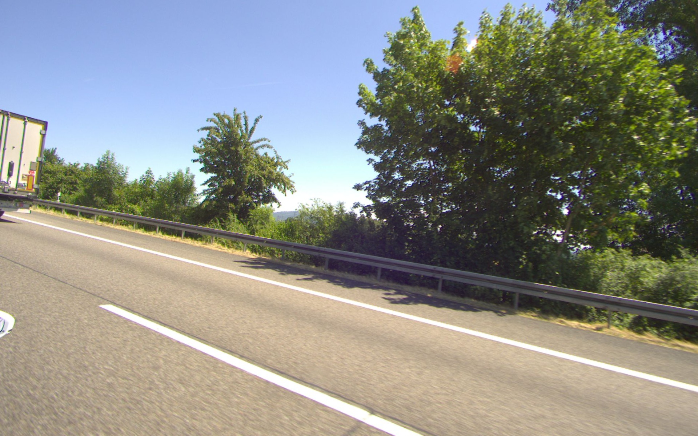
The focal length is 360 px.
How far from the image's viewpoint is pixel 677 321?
24.6ft

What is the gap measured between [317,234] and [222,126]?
811cm

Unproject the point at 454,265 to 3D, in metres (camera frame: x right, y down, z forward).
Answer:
(3.36, 1.17, 11.62)

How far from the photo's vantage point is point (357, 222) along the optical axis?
15.1 metres

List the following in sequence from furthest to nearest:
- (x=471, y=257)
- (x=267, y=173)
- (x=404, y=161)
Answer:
(x=267, y=173), (x=404, y=161), (x=471, y=257)

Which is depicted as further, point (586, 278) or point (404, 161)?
point (404, 161)

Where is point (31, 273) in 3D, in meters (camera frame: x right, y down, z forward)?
(-5.63, 0.78, 6.33)

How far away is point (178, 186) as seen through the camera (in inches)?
825

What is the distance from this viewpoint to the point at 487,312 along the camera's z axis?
8423 millimetres

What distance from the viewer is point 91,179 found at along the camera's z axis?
3020cm

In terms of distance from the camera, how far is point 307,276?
10.4 m

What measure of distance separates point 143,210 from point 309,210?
10.2 meters

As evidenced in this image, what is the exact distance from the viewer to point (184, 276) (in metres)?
8.03

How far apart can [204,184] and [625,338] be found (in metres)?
18.3

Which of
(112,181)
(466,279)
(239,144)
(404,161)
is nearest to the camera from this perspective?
(466,279)

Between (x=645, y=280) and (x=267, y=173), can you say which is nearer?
(x=645, y=280)

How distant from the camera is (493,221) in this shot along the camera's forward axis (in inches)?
452

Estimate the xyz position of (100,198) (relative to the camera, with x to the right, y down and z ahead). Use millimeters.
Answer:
(-17043, -1883, 24462)

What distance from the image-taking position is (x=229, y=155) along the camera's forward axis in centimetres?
1950

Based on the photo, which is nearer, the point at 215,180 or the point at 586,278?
the point at 586,278

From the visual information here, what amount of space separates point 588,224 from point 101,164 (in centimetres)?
2902

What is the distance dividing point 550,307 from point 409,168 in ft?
22.0

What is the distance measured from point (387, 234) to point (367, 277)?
1888mm
